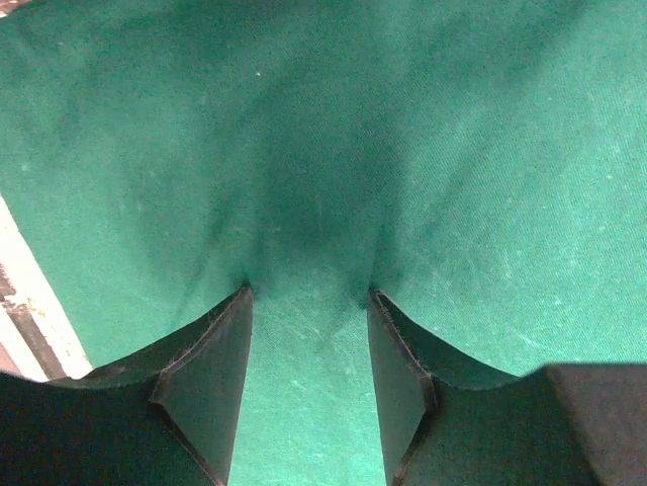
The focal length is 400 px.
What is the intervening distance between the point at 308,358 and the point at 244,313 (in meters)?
0.046

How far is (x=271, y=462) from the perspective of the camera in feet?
0.647

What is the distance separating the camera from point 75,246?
0.149 meters

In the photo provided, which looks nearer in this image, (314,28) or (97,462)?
(97,462)

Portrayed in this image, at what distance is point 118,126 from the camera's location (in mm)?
129

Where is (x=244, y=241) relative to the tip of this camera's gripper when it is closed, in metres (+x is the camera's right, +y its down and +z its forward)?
(-0.023, -0.021, -0.004)

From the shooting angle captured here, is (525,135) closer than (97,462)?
No

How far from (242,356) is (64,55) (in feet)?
0.362

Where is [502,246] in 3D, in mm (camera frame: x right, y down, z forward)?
(63, 0, 140)

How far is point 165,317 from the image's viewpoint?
0.161 m

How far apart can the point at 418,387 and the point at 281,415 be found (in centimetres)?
13.3

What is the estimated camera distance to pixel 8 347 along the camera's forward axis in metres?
0.174

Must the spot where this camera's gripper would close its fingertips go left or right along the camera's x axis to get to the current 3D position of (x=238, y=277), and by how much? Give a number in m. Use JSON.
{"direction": "left", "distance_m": 0.027}

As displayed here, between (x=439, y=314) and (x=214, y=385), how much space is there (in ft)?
0.298

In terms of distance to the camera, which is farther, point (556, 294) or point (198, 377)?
point (556, 294)

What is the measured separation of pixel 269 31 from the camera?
0.116m

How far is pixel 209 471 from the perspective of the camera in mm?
95

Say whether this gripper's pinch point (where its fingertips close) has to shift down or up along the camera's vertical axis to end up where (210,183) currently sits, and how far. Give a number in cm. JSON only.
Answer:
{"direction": "up", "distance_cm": 4.1}

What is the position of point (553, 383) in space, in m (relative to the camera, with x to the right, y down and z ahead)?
(0.019, 0.011, 0.033)

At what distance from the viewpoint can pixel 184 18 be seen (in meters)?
0.116

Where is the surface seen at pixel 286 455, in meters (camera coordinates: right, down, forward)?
(-0.020, 0.102, 0.194)

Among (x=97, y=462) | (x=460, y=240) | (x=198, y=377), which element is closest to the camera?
(x=97, y=462)

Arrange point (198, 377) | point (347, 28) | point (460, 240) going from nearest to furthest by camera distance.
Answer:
1. point (198, 377)
2. point (347, 28)
3. point (460, 240)

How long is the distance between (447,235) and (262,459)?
14.5 cm

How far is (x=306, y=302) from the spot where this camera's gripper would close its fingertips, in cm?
0.6

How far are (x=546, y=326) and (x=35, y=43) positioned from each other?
0.204m

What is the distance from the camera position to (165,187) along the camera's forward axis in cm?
13.8
